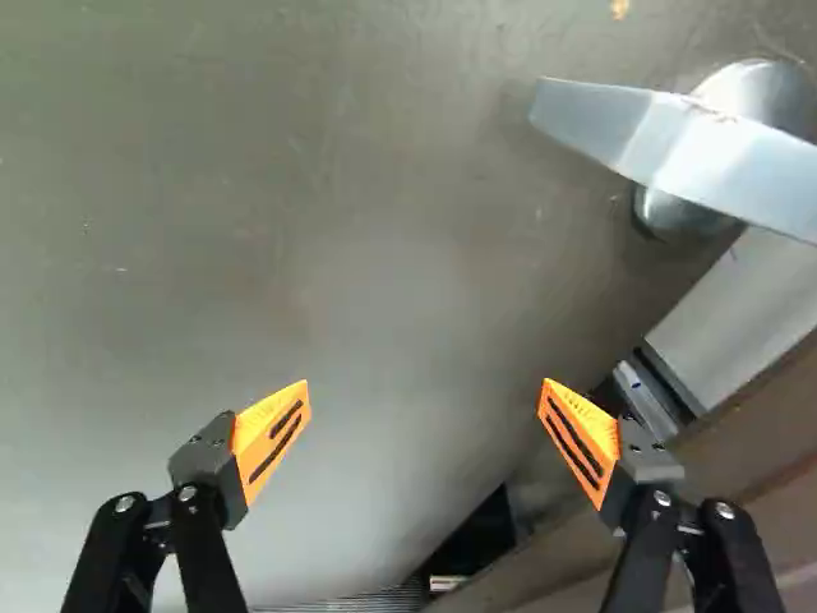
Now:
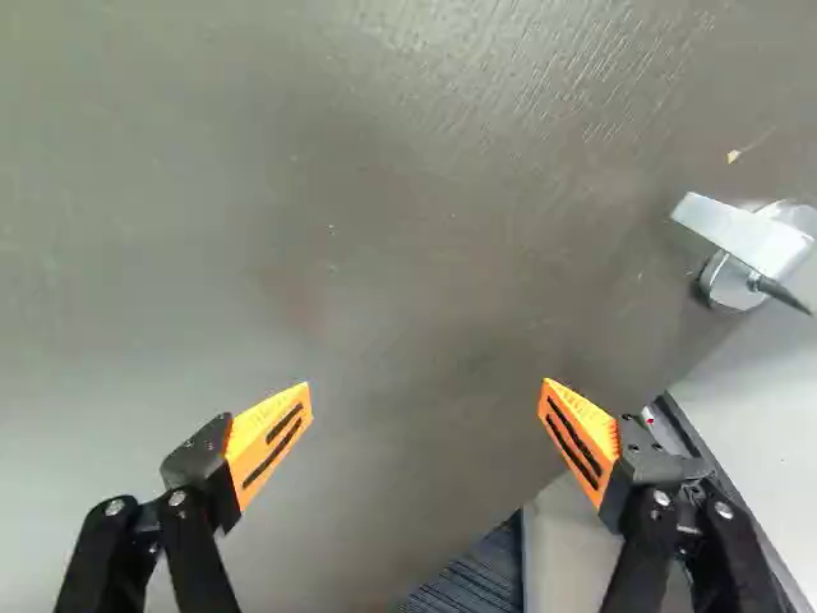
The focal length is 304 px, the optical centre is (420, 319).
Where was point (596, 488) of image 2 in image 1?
on the gripper
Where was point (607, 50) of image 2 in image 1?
out of view
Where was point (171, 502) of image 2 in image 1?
on the gripper
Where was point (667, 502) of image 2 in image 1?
on the gripper
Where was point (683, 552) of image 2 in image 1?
on the gripper
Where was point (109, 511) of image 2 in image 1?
on the gripper
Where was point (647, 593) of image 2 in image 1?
on the gripper
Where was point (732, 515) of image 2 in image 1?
on the gripper
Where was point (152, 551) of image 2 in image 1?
on the gripper
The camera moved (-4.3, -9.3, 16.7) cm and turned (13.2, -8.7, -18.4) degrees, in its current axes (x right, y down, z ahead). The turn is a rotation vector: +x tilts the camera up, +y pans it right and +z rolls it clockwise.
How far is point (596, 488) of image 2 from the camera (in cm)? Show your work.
Same point in image 1: it moves with the camera, so can't triangulate
Estimated depth: about 12.5 cm
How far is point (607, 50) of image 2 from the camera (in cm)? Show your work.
Same point in image 1: out of view, so can't triangulate
Estimated depth: about 12.6 cm
